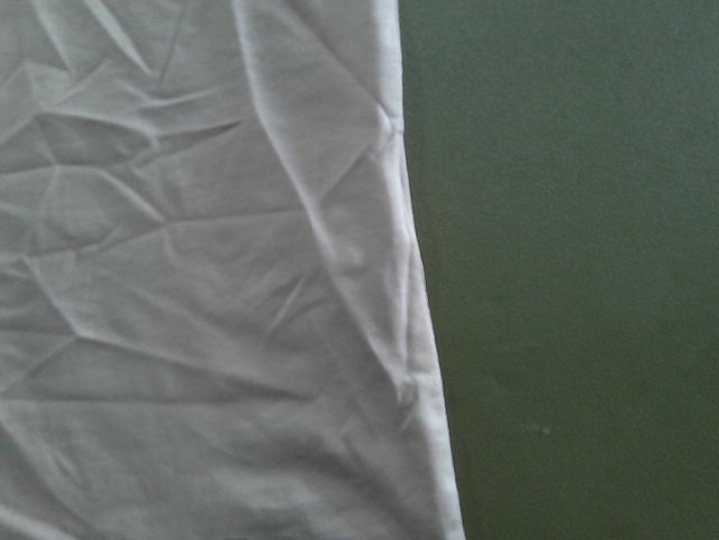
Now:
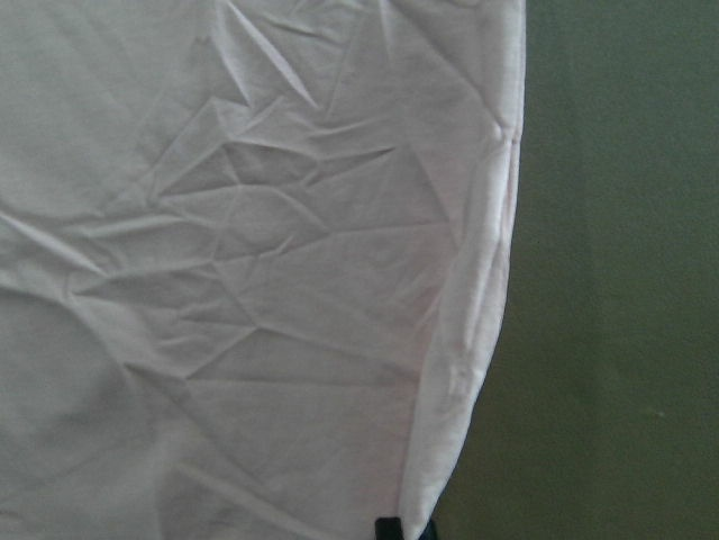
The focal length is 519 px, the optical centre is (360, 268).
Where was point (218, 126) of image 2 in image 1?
[31, 95]
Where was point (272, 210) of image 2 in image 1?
[96, 196]
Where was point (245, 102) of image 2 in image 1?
[64, 67]
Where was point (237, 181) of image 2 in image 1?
[54, 161]
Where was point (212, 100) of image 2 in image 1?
[26, 64]
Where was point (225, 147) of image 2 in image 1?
[38, 120]
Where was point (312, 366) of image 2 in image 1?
[144, 381]
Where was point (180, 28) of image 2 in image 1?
out of view
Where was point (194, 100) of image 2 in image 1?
[4, 63]
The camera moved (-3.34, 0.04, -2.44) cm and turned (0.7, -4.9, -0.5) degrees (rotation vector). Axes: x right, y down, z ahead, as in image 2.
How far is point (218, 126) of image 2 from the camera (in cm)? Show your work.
Match in image 1: (31, 95)
Lens distortion: small
Without the rotation = (31, 95) rotated by (-0.7, 4.9, 0.5) degrees = (93, 108)
Parallax in x = 93 − 218 = -125 px
Pixels from centre = 93 − 360 = -267 px
Depth = (focal length × move right − pixels from centre × move ahead) / parallax = (519 × (-3.34) − (-267) × (-2.44)) / (-125) = (-1733.46 − 651.48) / (-125) = -2384.94 / (-125) = 19.1 cm
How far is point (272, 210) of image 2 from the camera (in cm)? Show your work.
Match in image 1: (96, 196)
Lens distortion: small
Without the rotation = (96, 196) rotated by (-0.7, 4.9, 0.5) degrees = (151, 203)
Parallax in x = 151 − 272 = -121 px
Pixels from centre = 151 − 360 = -209 px
Depth = (focal length × move right − pixels from centre × move ahead) / parallax = (519 × (-3.34) − (-209) × (-2.44)) / (-121) = (-1733.46 − 509.96) / (-121) = -2243.42 / (-121) = 18.5 cm
